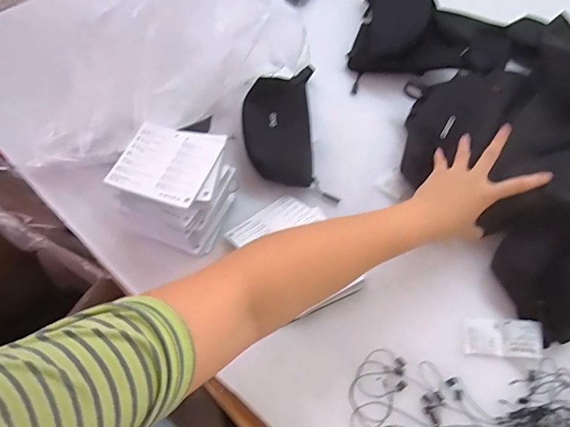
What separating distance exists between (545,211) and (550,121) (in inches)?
4.77

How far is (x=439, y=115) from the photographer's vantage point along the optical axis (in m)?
0.55

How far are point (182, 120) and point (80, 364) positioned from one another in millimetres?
404

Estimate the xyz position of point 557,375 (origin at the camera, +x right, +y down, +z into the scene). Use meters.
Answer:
(0.285, 0.170, 0.428)

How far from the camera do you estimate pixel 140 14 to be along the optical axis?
48.3 cm

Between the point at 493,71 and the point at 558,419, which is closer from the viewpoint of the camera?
the point at 558,419

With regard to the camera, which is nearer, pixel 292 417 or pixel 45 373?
pixel 45 373

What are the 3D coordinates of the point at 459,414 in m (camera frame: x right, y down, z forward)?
(0.178, 0.205, 0.424)

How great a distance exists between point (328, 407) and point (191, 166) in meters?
0.29

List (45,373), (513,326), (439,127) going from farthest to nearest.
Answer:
(439,127)
(513,326)
(45,373)

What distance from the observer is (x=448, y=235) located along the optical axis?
454mm

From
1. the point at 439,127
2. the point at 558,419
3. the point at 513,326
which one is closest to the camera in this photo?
the point at 558,419

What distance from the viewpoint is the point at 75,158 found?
573 millimetres

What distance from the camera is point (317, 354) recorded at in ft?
1.50

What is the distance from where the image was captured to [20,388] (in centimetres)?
18.9

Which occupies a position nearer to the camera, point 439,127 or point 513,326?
point 513,326

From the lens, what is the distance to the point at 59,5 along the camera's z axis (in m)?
0.89

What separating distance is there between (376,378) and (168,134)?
359mm

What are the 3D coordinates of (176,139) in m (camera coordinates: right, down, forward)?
(-0.124, -0.086, 0.505)

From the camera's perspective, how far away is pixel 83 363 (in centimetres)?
22.0

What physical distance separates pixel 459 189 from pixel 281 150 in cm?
23.9

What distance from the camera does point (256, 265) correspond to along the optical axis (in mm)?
301

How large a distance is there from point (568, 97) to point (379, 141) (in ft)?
0.80
